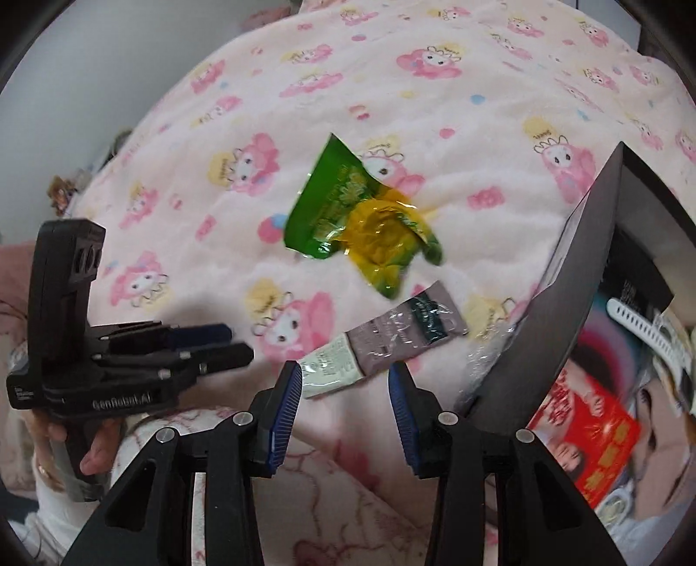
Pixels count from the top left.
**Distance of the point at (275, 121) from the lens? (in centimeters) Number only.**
26.3

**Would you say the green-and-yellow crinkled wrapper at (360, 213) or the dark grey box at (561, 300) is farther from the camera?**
green-and-yellow crinkled wrapper

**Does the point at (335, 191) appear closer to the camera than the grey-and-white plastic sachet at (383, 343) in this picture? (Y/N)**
N.

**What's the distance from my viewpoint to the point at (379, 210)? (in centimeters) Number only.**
19.5

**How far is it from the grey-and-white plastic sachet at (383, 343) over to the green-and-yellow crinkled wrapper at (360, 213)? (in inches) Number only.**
4.0

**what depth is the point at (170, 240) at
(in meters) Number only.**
0.276

